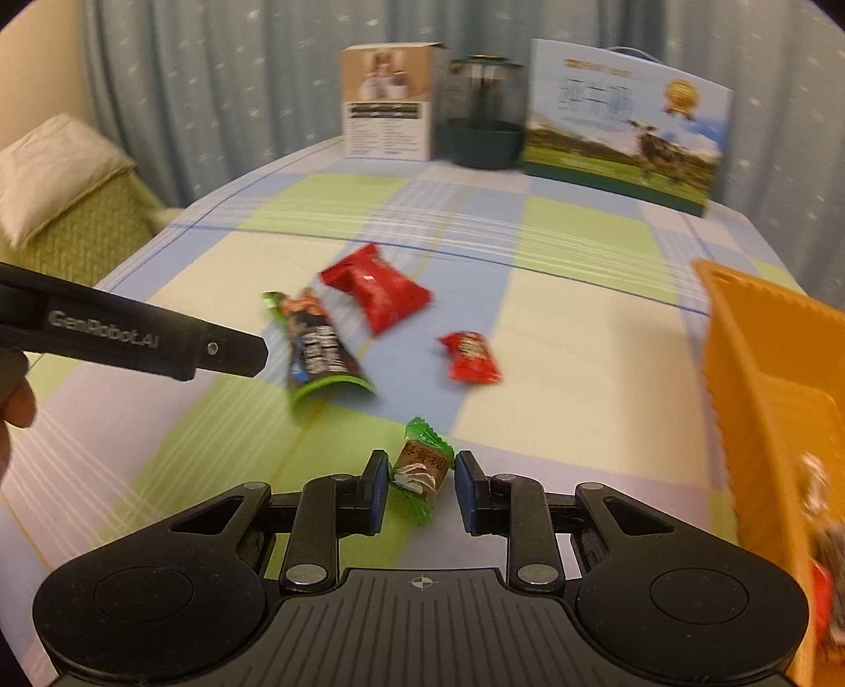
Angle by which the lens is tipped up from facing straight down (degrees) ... 48°
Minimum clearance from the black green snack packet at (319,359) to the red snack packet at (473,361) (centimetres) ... 4.2cm
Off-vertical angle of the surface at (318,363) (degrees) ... 88°
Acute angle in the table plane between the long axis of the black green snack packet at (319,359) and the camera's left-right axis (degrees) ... 59°
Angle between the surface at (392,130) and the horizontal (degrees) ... 86°
